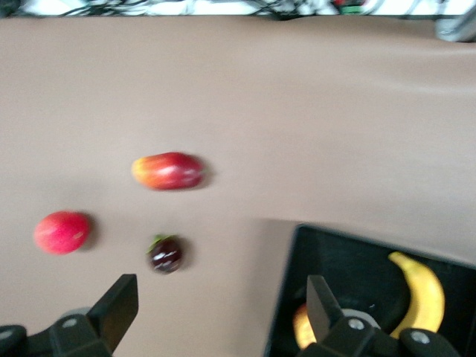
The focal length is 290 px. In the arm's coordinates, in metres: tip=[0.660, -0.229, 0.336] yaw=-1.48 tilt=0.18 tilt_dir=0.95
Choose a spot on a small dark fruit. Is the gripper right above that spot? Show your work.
Small dark fruit: at (165, 253)
Where the gripper would land: (262, 223)
Gap right in the image ≈ -0.158 m
Gap up in the image ≈ -0.043 m
Image right, in the arm's axes = (cos(yaw), sin(yaw)) = (cos(-1.48), sin(-1.48)) = (0.091, -0.996)
Image up, in the arm's axes = (-sin(yaw), cos(yaw)) = (0.996, 0.091)
Move = gap right × image right + gap up × image up = -0.158 × (0.091, -0.996) + (-0.043) × (0.996, 0.091) = (-0.057, 0.153) m
Goal = tip + move = (0.660, -0.229) + (-0.057, 0.153) = (0.603, -0.076) m
Distance to move = √((-0.057)² + 0.153²) = 0.163 m
Lined up (within 0.02 m)? 0.163 ≥ 0.02, so no
